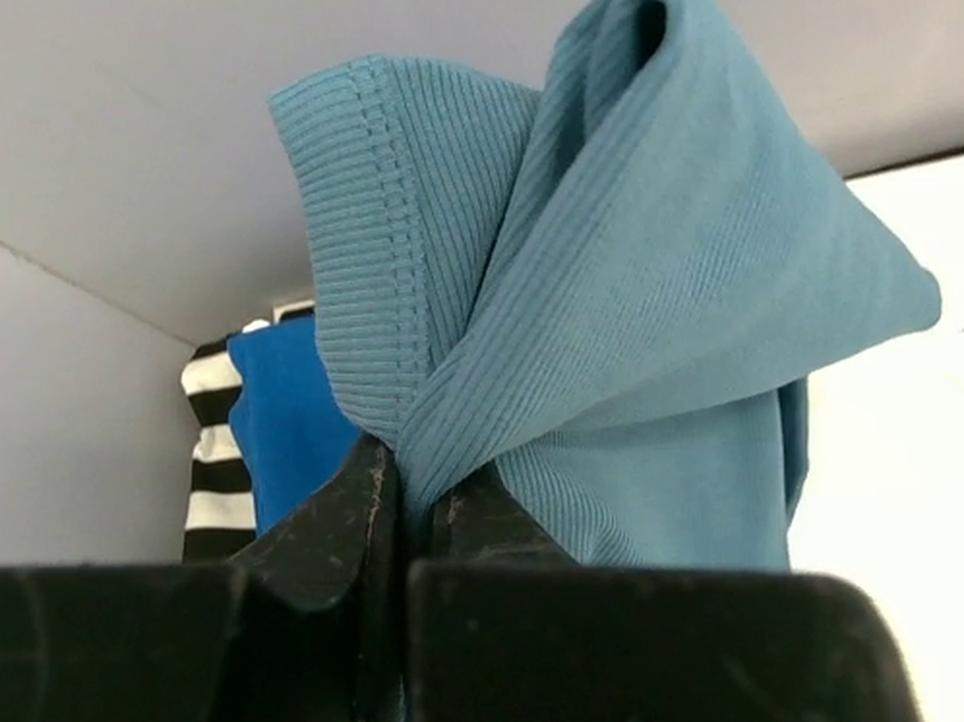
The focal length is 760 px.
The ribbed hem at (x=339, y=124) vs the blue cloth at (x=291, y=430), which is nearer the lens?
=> ribbed hem
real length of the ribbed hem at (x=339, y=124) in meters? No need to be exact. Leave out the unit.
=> 0.05
